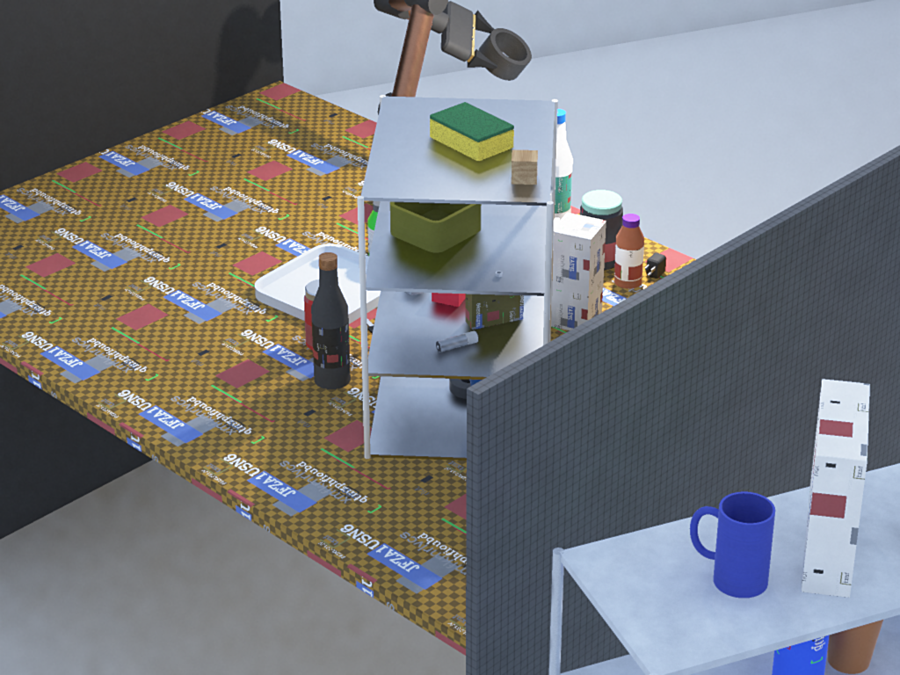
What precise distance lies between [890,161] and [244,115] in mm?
1576

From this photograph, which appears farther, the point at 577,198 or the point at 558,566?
the point at 577,198

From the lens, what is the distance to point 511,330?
318.4 centimetres

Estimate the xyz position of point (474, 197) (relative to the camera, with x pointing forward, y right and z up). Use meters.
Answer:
(2.924, 0.035, 0.201)

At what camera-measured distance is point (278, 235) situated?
12.391 feet

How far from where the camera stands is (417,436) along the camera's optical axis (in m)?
3.199

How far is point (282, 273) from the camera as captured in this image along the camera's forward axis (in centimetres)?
363.4

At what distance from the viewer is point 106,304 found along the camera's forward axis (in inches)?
140.16

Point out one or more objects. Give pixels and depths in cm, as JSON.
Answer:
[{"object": "sponge", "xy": [471, 131], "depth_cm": 302.3}, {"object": "cube", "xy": [524, 167], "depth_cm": 294.4}]

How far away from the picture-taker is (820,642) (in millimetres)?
2564

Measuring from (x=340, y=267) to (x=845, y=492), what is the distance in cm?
146.6

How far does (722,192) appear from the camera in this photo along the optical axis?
561.7cm

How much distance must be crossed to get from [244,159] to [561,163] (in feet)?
2.284

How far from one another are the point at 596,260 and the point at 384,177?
1.883ft

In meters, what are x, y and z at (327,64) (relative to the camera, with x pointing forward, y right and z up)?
(6.128, -0.369, 0.821)

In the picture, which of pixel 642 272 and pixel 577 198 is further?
pixel 577 198

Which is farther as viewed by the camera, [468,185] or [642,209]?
[642,209]

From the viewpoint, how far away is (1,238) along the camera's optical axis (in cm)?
376.6
